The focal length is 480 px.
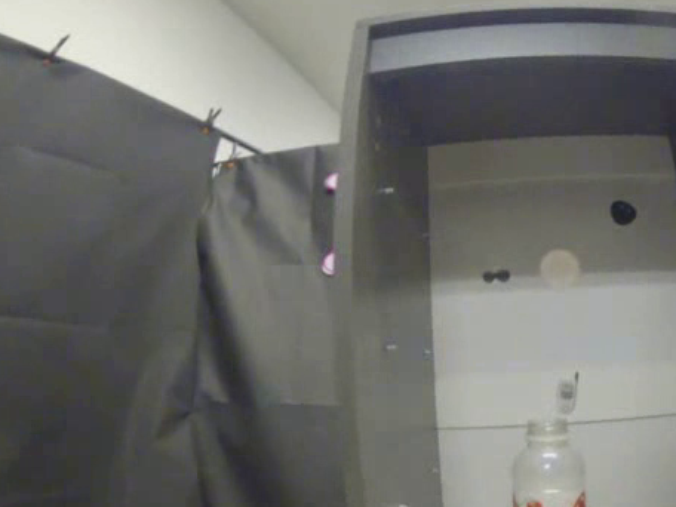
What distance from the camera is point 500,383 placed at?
2.102ft

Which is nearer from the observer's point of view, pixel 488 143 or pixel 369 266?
pixel 369 266

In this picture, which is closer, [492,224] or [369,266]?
[369,266]

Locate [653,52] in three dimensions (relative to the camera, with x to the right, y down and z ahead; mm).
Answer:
(329, -285, 414)

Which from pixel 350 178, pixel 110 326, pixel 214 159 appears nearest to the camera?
pixel 350 178

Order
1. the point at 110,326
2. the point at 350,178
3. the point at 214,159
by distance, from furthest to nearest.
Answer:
the point at 214,159
the point at 110,326
the point at 350,178

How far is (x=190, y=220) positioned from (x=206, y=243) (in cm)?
10.3

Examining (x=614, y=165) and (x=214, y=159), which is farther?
(x=214, y=159)

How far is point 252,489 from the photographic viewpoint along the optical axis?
1.087m

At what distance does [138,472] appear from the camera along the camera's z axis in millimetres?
982

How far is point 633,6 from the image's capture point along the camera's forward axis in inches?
16.53

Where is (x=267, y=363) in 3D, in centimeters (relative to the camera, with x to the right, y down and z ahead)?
(-19.5, 32.1, 122.4)

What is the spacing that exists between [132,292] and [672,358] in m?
1.229

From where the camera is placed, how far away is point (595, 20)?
0.444m

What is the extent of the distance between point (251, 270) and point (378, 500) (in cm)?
108.7

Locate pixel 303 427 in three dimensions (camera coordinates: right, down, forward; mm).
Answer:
(-103, 478, 1102)

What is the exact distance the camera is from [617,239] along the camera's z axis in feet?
2.095

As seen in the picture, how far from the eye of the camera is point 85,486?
2.822 feet

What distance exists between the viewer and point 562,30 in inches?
17.97

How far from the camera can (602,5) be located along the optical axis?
17.06 inches

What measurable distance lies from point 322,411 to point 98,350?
0.590 meters

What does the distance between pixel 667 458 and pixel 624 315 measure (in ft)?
0.855

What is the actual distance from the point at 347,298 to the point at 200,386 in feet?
3.365
